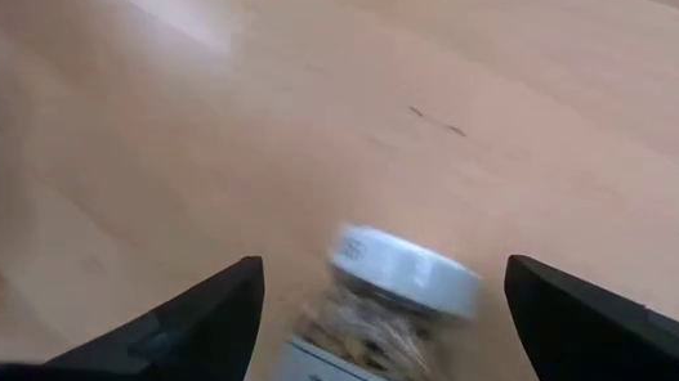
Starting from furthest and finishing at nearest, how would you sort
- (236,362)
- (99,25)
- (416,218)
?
(99,25) → (416,218) → (236,362)

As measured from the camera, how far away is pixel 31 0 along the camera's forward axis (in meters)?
0.244

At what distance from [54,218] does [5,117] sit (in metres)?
0.072

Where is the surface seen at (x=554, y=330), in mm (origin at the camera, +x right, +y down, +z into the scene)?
(46, 30, 86)

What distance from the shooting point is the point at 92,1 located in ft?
0.748

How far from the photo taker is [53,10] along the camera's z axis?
0.237m

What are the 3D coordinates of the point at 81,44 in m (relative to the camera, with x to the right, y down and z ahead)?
(-0.136, -0.077, 0.224)

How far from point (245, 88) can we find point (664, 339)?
16.9 centimetres

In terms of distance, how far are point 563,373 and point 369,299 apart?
0.156 ft

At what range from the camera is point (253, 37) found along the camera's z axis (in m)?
0.191

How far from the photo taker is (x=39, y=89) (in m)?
0.227

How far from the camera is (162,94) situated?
0.200m

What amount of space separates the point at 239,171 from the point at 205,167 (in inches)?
0.67

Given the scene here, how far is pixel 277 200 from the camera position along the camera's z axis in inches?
6.68

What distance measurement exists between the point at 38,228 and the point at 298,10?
164mm

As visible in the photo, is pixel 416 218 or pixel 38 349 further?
pixel 38 349

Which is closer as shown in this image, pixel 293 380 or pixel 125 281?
pixel 293 380

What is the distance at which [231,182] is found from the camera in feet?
0.584

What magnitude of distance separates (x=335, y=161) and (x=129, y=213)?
10.0cm

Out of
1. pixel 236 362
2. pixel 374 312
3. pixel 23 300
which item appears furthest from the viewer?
pixel 23 300

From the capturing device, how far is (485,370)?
5.28 inches

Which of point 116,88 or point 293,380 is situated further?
point 116,88

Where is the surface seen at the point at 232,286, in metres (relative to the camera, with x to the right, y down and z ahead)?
(-0.022, 0.020, 0.085)
